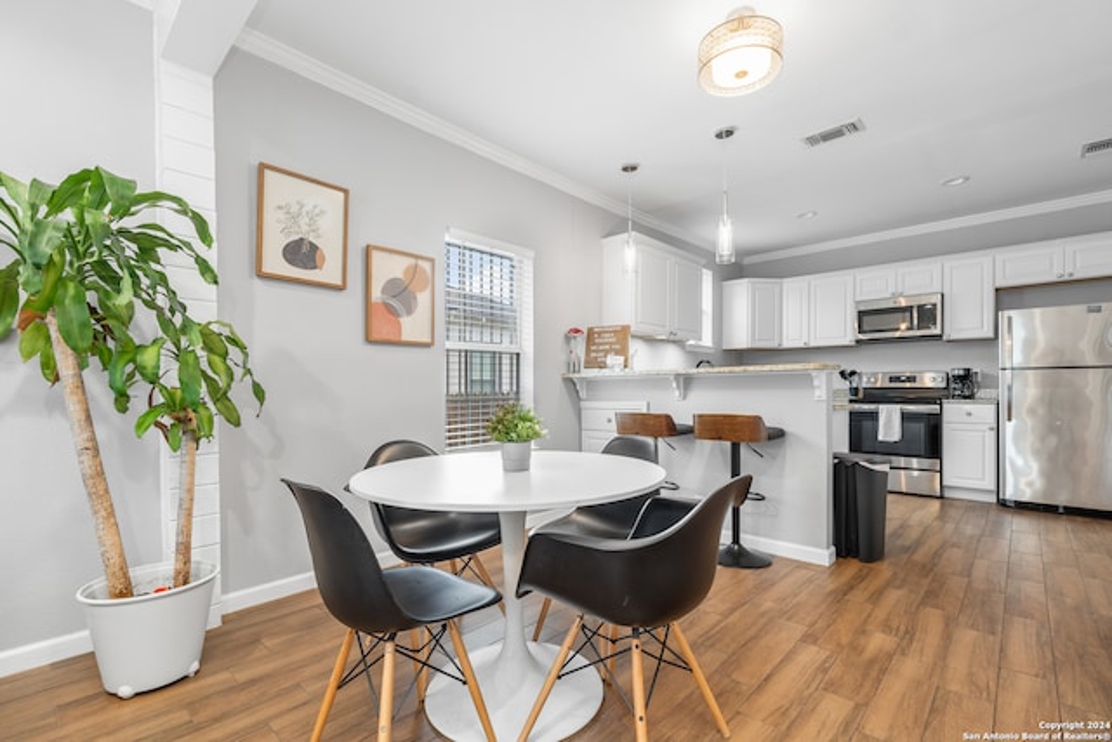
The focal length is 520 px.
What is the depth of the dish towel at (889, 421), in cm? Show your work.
Edge pixels: (890, 405), (889, 442)
Physical size ≈ 36.3 cm
Size in pixels = sqrt((890 - 889)^2 + (442 - 405)^2) = 37 px
Distance = focal length * physical size / size in pixels = 520 * 36.3 / 37 = 510.2 cm
